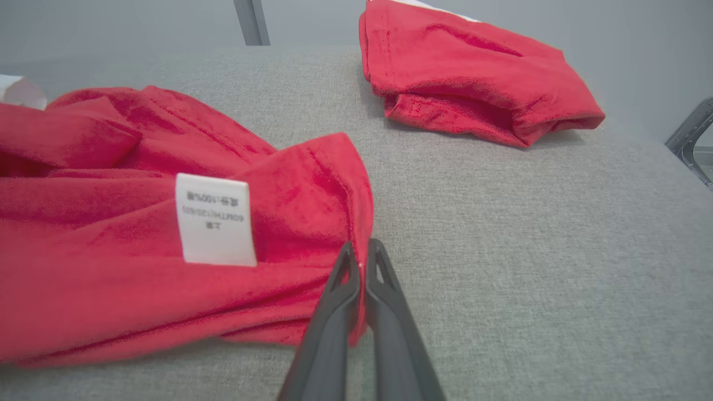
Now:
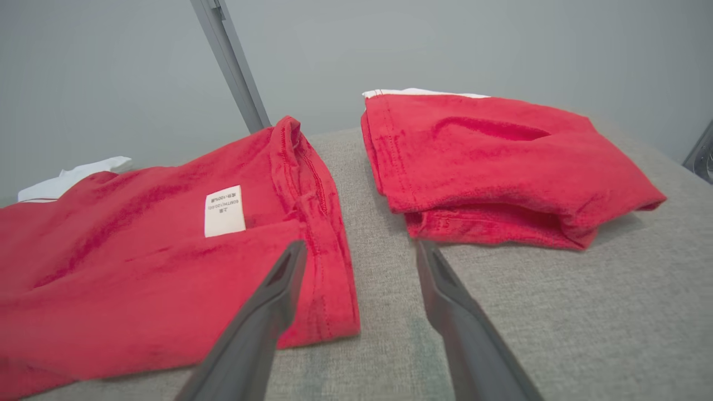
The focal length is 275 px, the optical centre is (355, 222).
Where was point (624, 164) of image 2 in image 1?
[578, 83]
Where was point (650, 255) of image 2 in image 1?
[581, 162]
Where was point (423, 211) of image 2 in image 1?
[400, 93]
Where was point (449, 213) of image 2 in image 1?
[422, 99]
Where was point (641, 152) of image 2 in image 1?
[604, 100]
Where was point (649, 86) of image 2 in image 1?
[642, 70]
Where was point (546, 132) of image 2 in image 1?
[521, 54]
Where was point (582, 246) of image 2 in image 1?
[527, 144]
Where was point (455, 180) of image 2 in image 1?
[432, 70]
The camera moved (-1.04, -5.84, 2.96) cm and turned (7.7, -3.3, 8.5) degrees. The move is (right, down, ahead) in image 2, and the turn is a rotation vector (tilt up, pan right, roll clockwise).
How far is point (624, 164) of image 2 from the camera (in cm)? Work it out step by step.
In image 1: (578, 83)
Lens distortion: too large to triangulate
Depth ≈ 15.7 cm
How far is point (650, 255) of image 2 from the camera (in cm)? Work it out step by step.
In image 1: (581, 162)
Lens distortion: too large to triangulate
Depth ≈ 14.9 cm
